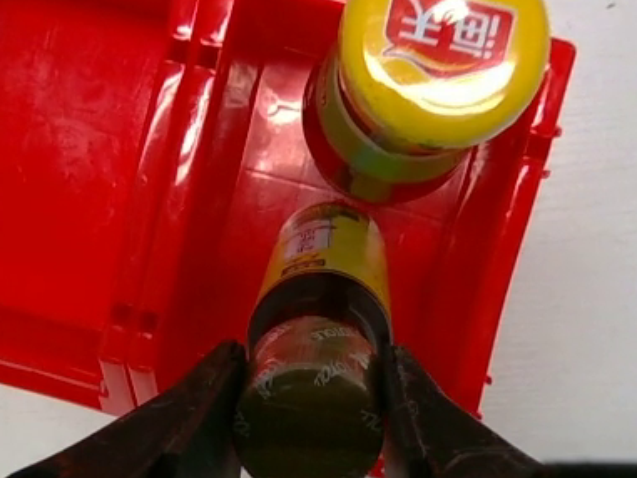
Input: How far is the yellow-labelled bottle located at <323, 249> from me, looking through this camera in centimetres? Tell me briefly.
Output: Estimated at 16.9cm.
Input: How far is the red tray located at <34, 162> from where the picture was taken in centimetres? Tell me briefly.
Output: Roughly 29.6cm.
Input: State how much farther from the camera the surface at <636, 136> is than the yellow-capped bottle located at <443, 20>. In centimetres, please. Tell me briefly.
Output: Close to 18.8cm.
